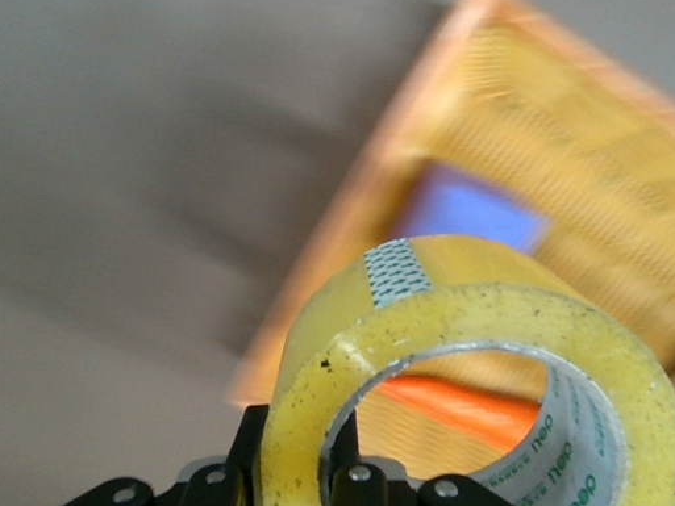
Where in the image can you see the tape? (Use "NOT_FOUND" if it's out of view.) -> (476, 323)
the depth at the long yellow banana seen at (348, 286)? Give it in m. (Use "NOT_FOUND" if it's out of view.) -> NOT_FOUND
